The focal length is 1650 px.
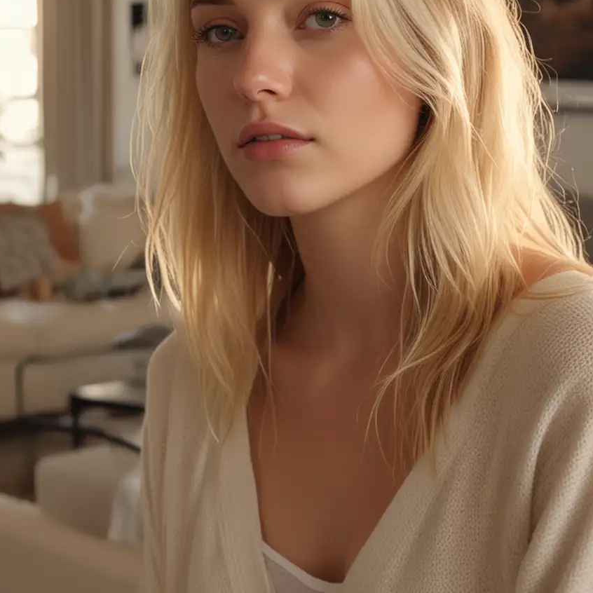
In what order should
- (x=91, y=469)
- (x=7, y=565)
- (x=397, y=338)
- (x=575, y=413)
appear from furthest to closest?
(x=91, y=469) > (x=7, y=565) > (x=397, y=338) > (x=575, y=413)

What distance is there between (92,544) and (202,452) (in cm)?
142

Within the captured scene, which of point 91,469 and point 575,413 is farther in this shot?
point 91,469

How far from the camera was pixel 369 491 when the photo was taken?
1347mm

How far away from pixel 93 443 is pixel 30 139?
156 inches

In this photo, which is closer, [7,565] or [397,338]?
[397,338]

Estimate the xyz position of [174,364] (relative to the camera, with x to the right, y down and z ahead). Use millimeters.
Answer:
(-113, 63, 1521)

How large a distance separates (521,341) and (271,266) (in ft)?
1.31

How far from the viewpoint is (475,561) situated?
123 centimetres

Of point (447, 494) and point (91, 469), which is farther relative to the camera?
point (91, 469)

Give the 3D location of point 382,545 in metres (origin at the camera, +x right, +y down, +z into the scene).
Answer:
(0.06, 0.19, 1.25)

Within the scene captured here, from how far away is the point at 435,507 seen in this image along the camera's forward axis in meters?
1.25

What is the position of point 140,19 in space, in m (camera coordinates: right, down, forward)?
(-0.81, -1.44, 8.54)

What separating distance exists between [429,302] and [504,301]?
0.08 meters

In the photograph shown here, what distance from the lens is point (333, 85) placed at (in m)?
1.27

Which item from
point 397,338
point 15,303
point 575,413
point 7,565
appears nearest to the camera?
point 575,413

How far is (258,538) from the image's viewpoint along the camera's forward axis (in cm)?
138

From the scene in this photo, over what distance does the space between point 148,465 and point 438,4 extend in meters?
0.51

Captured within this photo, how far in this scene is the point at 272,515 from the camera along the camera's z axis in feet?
4.59

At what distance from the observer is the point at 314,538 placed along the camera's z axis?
1.36 meters

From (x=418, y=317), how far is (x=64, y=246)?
18.8 ft

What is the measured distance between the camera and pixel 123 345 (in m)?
5.82

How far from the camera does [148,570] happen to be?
4.92 feet
